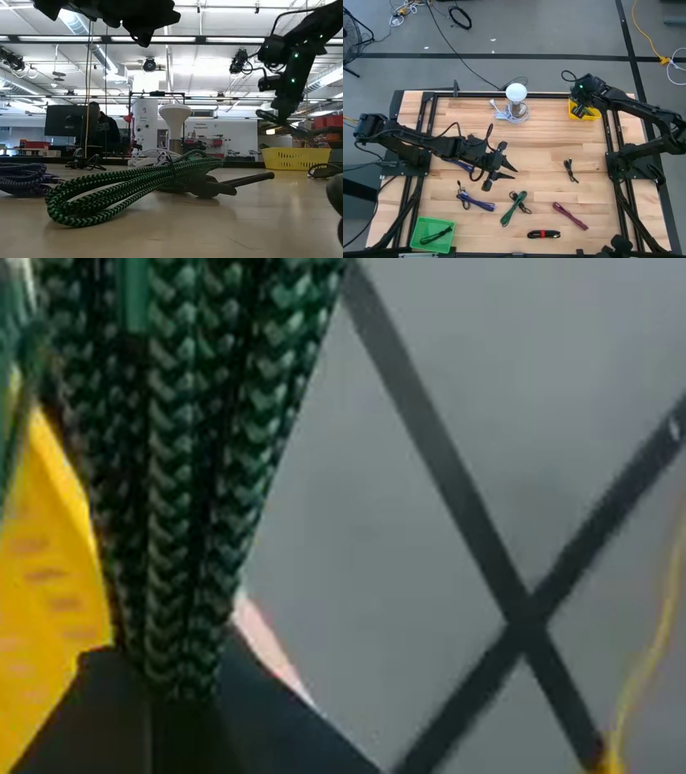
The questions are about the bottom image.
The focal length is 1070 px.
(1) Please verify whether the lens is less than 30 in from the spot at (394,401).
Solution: no
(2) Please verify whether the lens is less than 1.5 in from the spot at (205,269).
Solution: no
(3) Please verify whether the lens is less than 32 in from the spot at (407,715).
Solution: no
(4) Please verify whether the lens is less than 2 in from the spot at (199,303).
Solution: no
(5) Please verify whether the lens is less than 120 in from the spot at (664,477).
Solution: yes
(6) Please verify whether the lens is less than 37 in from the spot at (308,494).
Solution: no
